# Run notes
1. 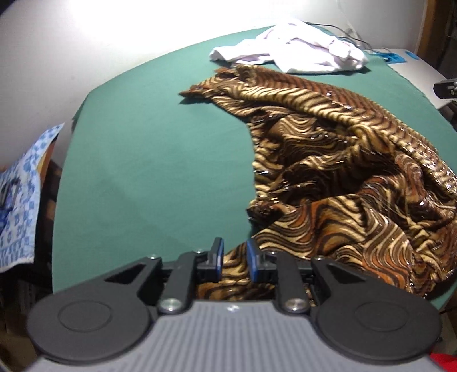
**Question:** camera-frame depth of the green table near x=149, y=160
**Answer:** approx. 30.4 cm

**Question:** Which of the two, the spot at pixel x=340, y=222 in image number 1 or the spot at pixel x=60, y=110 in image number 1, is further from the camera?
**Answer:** the spot at pixel x=60, y=110 in image number 1

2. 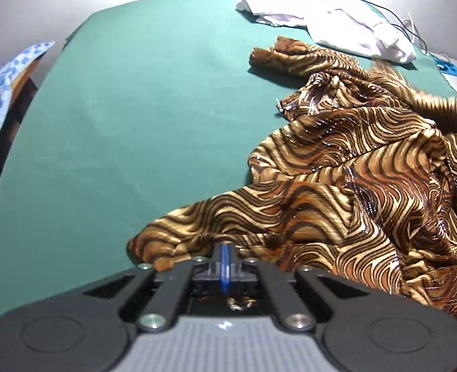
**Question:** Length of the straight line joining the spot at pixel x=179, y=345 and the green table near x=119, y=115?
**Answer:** approx. 29.4 cm

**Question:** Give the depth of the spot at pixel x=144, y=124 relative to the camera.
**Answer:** approx. 27.5 cm

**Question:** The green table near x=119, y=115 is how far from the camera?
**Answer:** approx. 28.6 cm

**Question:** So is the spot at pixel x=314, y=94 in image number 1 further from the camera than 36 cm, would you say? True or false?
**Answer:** false

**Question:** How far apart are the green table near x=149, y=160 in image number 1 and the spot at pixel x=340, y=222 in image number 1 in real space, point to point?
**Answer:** approx. 27.1 cm

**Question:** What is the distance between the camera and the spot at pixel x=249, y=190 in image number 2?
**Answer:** approx. 17.9 cm

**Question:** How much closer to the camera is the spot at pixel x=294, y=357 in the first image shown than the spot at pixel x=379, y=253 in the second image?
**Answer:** 11.3 cm

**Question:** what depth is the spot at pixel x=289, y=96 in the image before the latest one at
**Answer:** approx. 25.7 cm

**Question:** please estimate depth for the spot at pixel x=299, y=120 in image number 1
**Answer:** approx. 25.9 cm

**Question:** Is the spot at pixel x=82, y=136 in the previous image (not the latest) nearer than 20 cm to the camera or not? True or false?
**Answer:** false

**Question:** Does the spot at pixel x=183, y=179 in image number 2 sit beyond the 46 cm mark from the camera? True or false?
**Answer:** false

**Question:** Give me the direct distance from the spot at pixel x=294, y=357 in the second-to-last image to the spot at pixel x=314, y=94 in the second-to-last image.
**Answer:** approx. 27.5 cm

